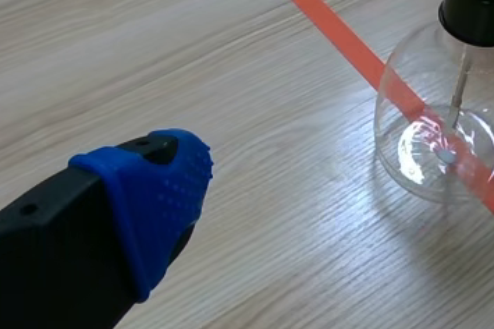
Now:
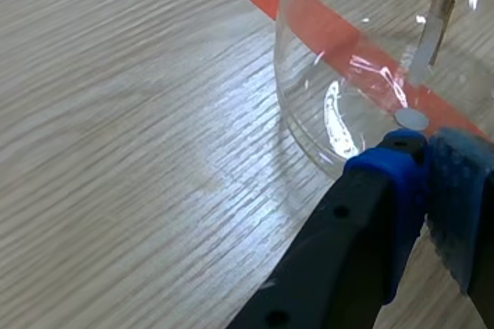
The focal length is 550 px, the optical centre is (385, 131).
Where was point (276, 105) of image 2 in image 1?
[373, 142]
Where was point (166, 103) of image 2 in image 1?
[319, 136]
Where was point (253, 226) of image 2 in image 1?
[356, 201]
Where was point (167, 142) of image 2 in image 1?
[318, 156]
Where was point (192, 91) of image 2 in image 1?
[333, 130]
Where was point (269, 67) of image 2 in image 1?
[372, 121]
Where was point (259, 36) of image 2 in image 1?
[370, 102]
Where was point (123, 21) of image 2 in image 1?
[301, 90]
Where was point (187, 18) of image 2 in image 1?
[333, 90]
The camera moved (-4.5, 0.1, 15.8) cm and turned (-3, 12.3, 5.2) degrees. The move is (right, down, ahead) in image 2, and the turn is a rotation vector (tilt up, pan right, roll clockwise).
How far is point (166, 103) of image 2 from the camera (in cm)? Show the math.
Same point in image 1: (319, 136)
Lens distortion: small
Without the rotation = (319, 136) rotated by (3, -12.3, -5.2) degrees = (194, 118)
Shift in x = 194 - 166 = 28 px
Pixels from centre = 194 - 385 = -191 px
Depth = (focal length * move right - pixels from centre * move ahead) / shift = (550 * (-4.5) - (-191) * 15.8) / 28 = (-2475 - (-3017.8)) / 28 = 542.8 / 28 = 19.4 cm
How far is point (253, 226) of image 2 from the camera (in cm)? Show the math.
Same point in image 1: (356, 201)
Lens distortion: small
Without the rotation = (356, 201) rotated by (3, -12.3, -5.2) degrees = (240, 182)
Shift in y = 182 - 226 = -44 px
Pixels from centre = 182 - 131 = 51 px
Depth = (focal length * move down - pixels from centre * move ahead) / shift = (550 * 0.1 - 51 * 15.8) / (-44) = (55 - 805.8) / (-44) = -750.8 / (-44) = 17.1 cm
